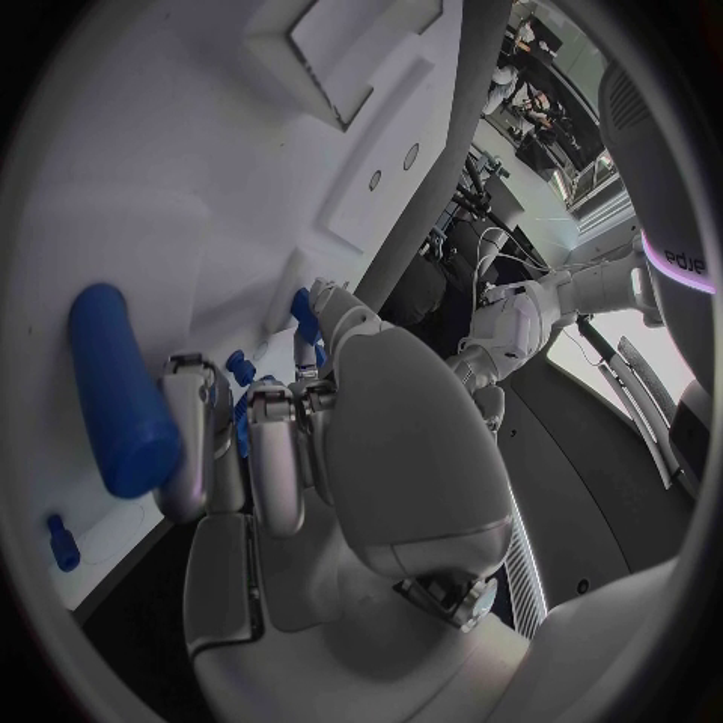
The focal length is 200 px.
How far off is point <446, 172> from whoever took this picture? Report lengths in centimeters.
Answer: 30.4 centimeters.
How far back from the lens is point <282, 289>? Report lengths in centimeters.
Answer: 12.1 centimeters.
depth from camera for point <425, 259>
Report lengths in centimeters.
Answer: 127.1 centimeters.
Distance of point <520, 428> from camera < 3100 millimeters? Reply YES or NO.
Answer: YES.
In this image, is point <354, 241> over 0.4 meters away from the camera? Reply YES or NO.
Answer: NO.
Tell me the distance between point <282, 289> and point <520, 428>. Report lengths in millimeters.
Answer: 2435 millimeters.
